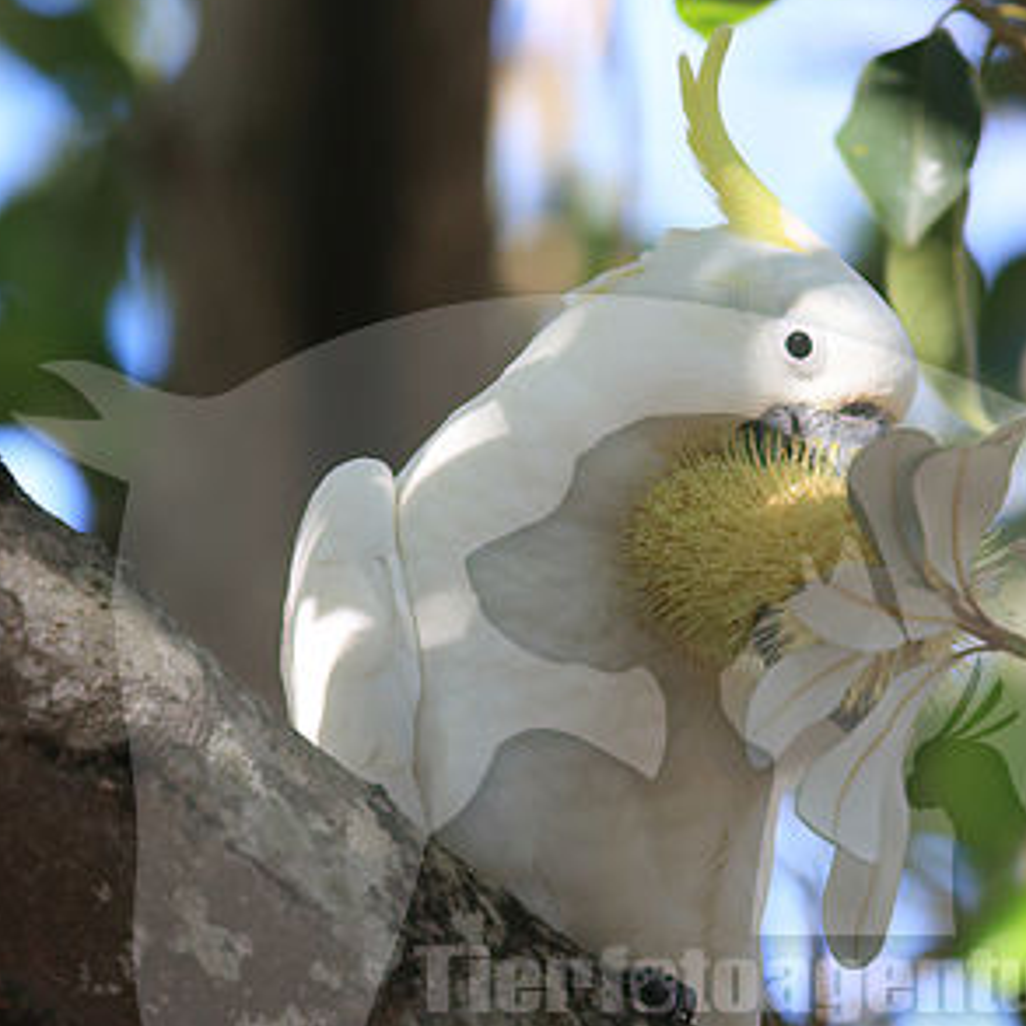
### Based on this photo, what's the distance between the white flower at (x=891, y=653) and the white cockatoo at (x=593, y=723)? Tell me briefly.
Straight line: 10.7cm.

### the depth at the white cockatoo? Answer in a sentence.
The camera is 107.9cm from the white cockatoo.

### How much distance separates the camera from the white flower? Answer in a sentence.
It's roughly 101.3cm from the lens.

